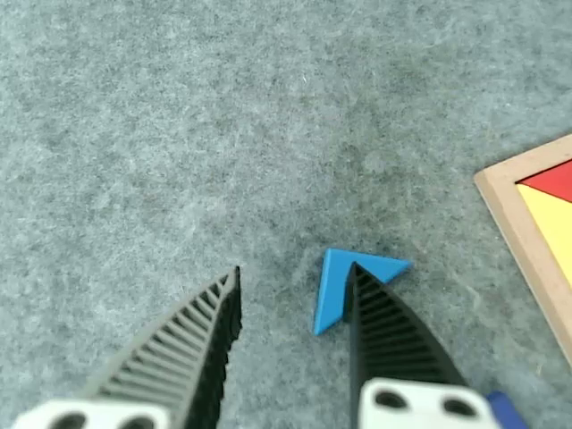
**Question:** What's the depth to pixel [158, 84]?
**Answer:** 190 mm

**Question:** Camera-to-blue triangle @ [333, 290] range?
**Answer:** 158 mm

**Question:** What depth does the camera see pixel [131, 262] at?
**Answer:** 172 mm

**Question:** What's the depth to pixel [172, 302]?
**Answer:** 167 mm

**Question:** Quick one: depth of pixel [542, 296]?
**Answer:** 161 mm

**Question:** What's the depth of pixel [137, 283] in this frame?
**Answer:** 170 mm

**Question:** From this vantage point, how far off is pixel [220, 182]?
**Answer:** 178 mm

